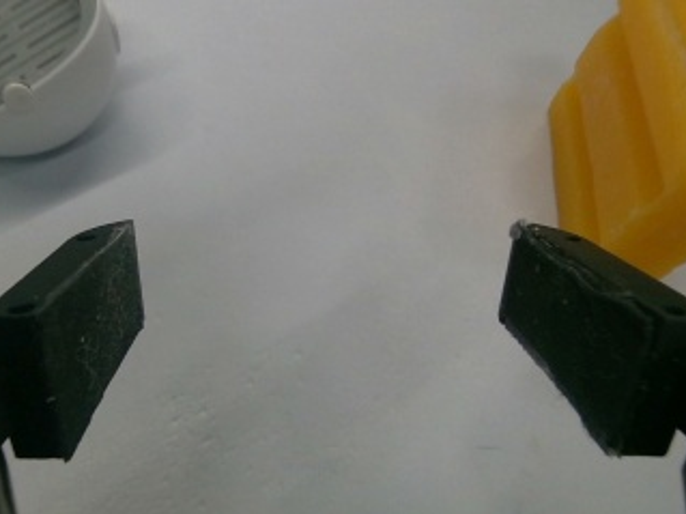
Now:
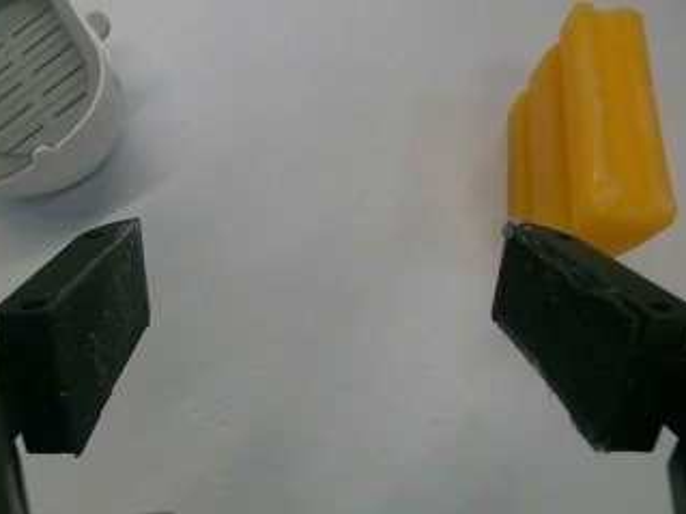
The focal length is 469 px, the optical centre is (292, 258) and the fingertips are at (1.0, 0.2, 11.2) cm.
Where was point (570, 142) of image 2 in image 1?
[648, 104]
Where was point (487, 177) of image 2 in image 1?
[528, 170]
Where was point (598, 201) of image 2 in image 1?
out of view
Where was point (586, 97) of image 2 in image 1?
[667, 50]
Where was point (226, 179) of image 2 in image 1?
[232, 157]
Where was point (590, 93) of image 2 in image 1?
[672, 45]
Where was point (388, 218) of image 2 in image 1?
[416, 208]
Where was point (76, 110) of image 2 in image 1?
[63, 55]
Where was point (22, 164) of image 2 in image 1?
out of view
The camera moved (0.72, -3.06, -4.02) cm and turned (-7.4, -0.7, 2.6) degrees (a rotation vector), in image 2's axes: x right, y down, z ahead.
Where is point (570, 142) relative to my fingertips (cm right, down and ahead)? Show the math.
In image 1: (648, 104)
Lens distortion: small
With the camera's turn undone = (648, 104) rotated by (7.4, 0.7, -2.6) degrees = (668, 14)
Parallax in y = 14 - 142 = -128 px
Pixels from centre = 14 - 258 = -244 px
Depth = (focal length * move down - pixels from centre * move ahead) / parallax = (469 * (-3.06) - (-244) * (-4.02)) / (-128) = (-1435.14 - 980.88) / (-128) = -2416.02 / (-128) = 18.9 cm
Right of the camera = (x - centre x) * depth / focal length = (570 - 292) * 18.9 / 469 = 11.2 cm
Down from the camera = (y - centre y) * depth / focal length = (142 - 258) * 18.9 / 469 = -4.7 cm
Offset = (right, down, depth) - fingertips = (11.2, -4.7, 18.9) - (1.0, 0.2, 11.2) = (10.2, -4.9, 7.7) cm
Would closing now pinch that exact spot? no
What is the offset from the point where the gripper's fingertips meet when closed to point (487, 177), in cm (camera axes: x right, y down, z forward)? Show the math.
In image 1: (528, 170)
Lens distortion: small
With the camera's turn undone = (528, 170) rotated by (7.4, 0.7, -2.6) degrees = (538, 93)
Parallax in y = 93 - 177 = -84 px
Pixels from centre = 93 - 258 = -165 px
Depth = (focal length * move down - pixels from centre * move ahead) / parallax = (469 * (-3.06) - (-165) * (-4.02)) / (-84) = (-1435.14 - 663.3) / (-84) = -2098.44 / (-84) = 25.0 cm
Right of the camera = (x - centre x) * depth / focal length = (487 - 292) * 25.0 / 469 = 10.4 cm
Down from the camera = (y - centre y) * depth / focal length = (177 - 258) * 25.0 / 469 = -4.3 cm
Offset = (right, down, depth) - fingertips = (10.4, -4.3, 25.0) - (1.0, 0.2, 11.2) = (9.4, -4.5, 13.8) cm
Would closing now pinch that exact spot? no
